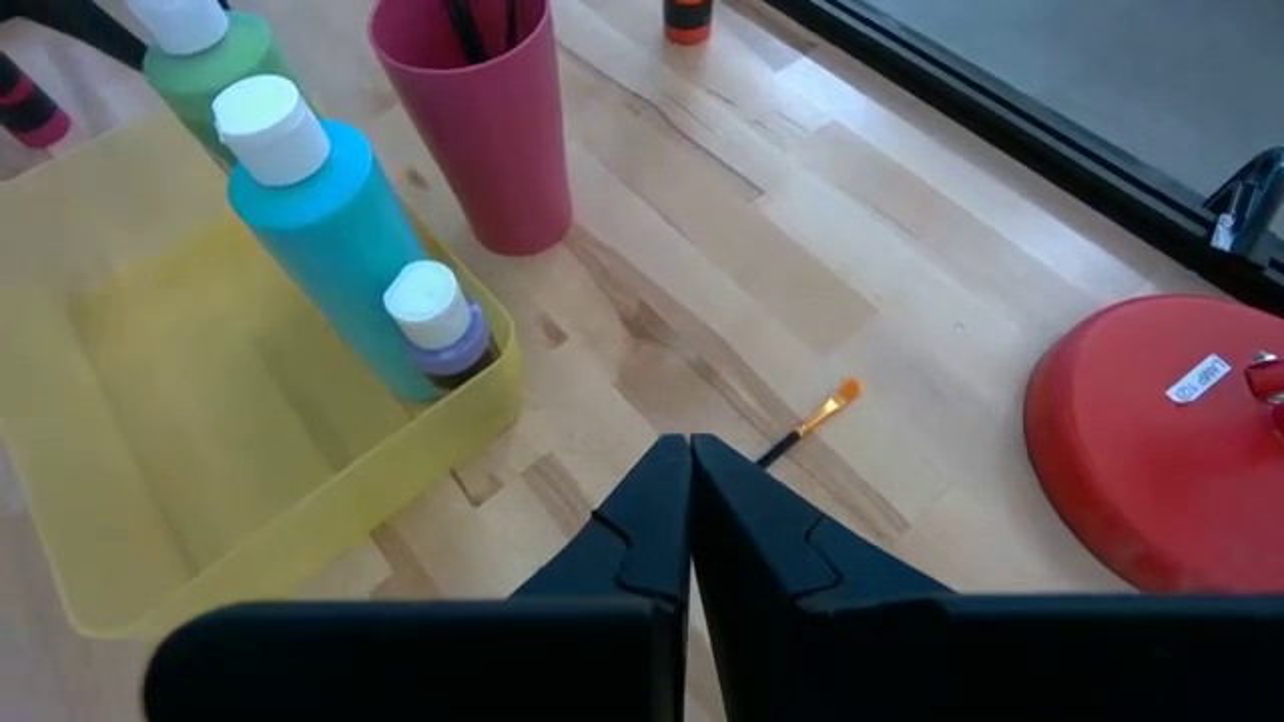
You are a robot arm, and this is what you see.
To stack the small bottle at pixel x=438, y=319 on top of the smaller bottle at pixel x=215, y=49, which way across the picture must the small bottle at pixel x=438, y=319 be moved, left or right?
Options: left | right

left

A sideways reach starts at the magenta cup at pixel x=484, y=107 and ends at the smaller bottle at pixel x=215, y=49. Which image direction is that, right or left?
Options: left | right

left

Assuming x increases rightward, does the thin brush at pixel x=849, y=392 have a larger x-coordinate than the image's centre pixel?
Options: yes | no

yes

Where would the small bottle at pixel x=438, y=319 land, bottom or top, once the image is given a quarter-turn clockwise?
Options: top | bottom

top

A box must be placed so both the thin brush at pixel x=849, y=392 and the magenta cup at pixel x=484, y=107 are to its right in the image. Which one should it sit just beside, the thin brush at pixel x=849, y=392 or the magenta cup at pixel x=484, y=107?
Options: the magenta cup | the thin brush

the magenta cup

